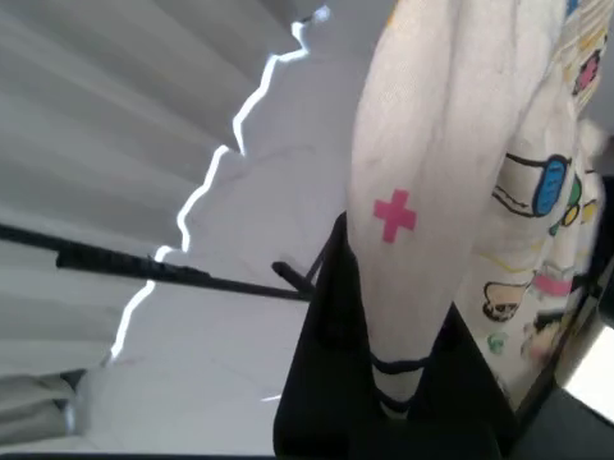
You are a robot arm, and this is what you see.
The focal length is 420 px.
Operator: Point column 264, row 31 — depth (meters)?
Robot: about 1.397 m
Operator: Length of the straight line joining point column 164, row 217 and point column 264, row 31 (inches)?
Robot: about 28.9 in
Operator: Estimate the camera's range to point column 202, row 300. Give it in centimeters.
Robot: about 145.8 cm
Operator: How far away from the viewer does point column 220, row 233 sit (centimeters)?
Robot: about 148.6 cm
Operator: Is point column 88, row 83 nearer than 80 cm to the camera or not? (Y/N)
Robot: N
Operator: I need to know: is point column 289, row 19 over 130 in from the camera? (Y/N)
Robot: N
